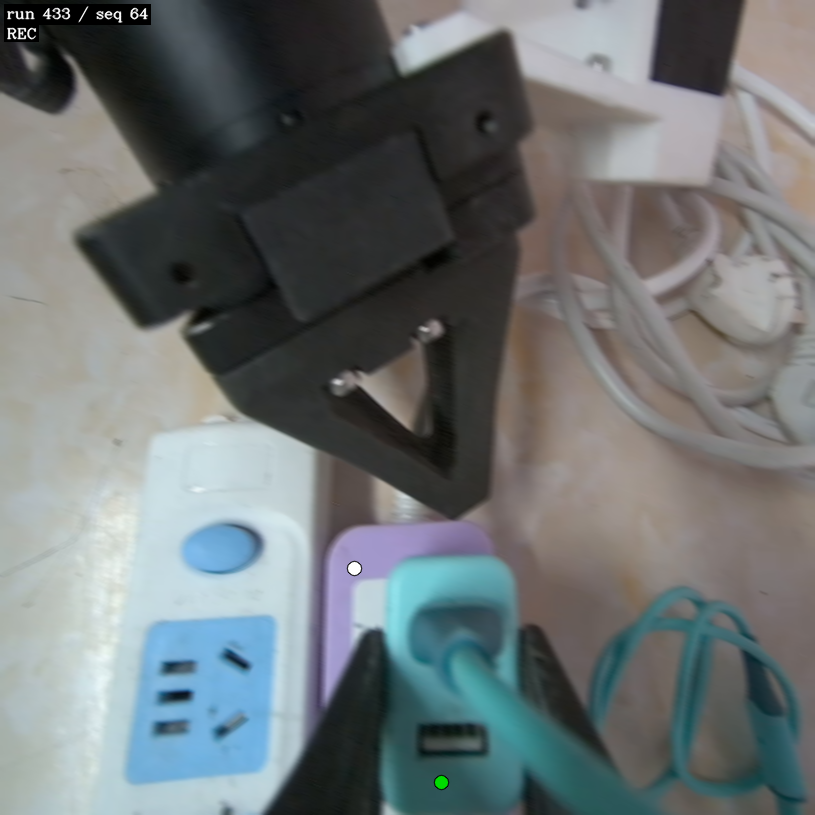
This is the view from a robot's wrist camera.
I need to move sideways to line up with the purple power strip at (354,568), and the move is 27 mm to the left.
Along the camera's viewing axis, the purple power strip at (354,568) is 133 mm out.
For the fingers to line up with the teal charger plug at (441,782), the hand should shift 1 mm to the left.
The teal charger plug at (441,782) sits 72 mm from the camera.
